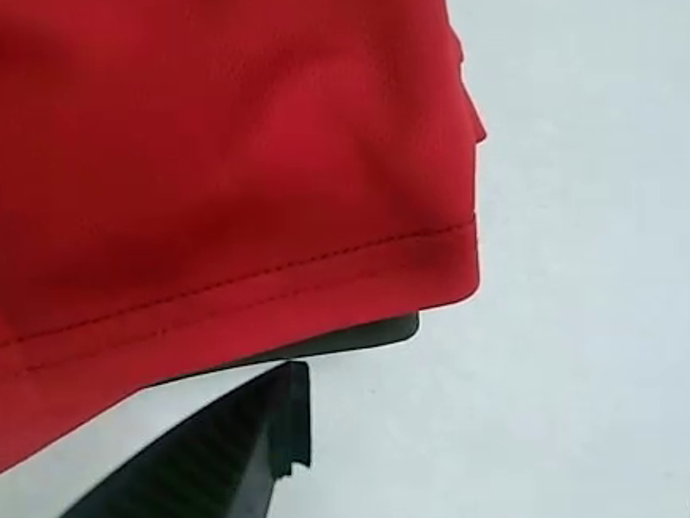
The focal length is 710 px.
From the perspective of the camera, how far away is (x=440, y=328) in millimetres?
201

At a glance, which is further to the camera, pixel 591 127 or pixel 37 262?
pixel 591 127

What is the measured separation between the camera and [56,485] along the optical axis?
0.607ft

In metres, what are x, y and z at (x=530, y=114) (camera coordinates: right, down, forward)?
(0.051, -0.039, 0.196)

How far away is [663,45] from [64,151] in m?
0.160

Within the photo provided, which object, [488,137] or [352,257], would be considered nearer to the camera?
[352,257]

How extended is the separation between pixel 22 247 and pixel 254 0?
0.215 ft

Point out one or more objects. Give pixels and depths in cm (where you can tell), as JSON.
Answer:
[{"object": "red shirt", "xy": [141, 143], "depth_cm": 14.2}, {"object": "black shirt", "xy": [347, 336]}]

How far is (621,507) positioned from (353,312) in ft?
0.421

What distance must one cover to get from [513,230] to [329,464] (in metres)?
0.084

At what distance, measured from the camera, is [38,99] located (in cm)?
13.8

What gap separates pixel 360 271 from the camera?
14.9cm

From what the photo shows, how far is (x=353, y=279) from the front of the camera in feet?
0.490

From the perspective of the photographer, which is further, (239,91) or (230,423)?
(239,91)

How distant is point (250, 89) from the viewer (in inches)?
5.64

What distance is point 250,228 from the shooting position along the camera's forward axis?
0.145m

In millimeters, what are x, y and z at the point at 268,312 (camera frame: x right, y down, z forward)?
(-16, 11, 148)

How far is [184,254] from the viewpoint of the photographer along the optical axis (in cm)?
14.3
